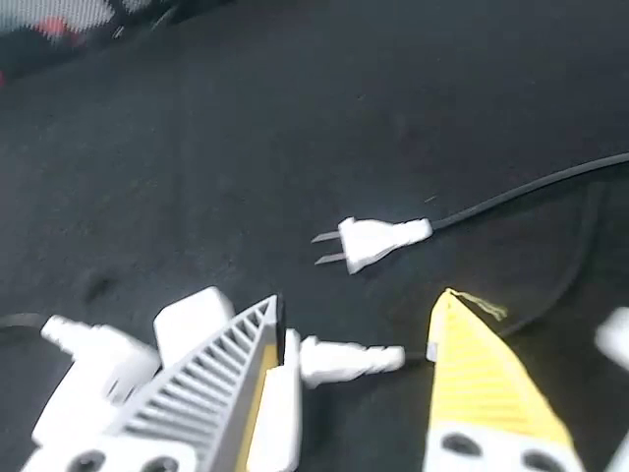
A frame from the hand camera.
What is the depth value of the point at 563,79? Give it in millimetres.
Estimated at 247 mm.
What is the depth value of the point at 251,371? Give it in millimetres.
Estimated at 96 mm.
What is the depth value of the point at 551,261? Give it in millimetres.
Estimated at 194 mm.
